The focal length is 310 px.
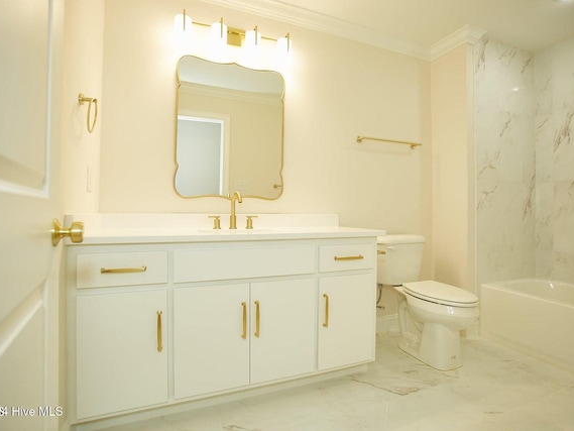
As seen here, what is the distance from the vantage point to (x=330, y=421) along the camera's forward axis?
1.47 metres

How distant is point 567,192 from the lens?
259 centimetres

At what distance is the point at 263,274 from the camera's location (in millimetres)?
1555

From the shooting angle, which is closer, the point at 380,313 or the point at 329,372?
the point at 329,372

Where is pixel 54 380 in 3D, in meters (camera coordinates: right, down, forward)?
(-0.48, 0.34, 0.65)

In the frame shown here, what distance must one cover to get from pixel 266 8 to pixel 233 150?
102cm

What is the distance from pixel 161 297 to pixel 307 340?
775 millimetres

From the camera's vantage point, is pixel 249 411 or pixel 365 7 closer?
pixel 249 411

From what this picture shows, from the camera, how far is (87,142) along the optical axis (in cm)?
152

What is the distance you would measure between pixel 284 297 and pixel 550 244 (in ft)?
8.50

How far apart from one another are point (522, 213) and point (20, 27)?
3.35m

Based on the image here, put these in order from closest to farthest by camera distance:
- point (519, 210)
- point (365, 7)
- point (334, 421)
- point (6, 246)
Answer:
point (6, 246) < point (334, 421) < point (365, 7) < point (519, 210)

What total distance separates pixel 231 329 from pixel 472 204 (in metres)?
2.11

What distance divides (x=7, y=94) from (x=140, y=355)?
1.25m

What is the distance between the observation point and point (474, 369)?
1964 millimetres

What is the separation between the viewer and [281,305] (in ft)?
5.23

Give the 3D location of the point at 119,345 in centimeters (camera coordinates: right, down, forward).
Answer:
(-69, 54, 131)

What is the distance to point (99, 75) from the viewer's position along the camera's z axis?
1.72 metres

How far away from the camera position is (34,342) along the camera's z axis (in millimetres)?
508

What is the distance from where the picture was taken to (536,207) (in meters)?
2.79

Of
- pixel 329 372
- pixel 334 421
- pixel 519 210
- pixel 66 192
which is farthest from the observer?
pixel 519 210

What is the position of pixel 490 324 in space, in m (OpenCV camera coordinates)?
(1.61, 0.86, 2.43)
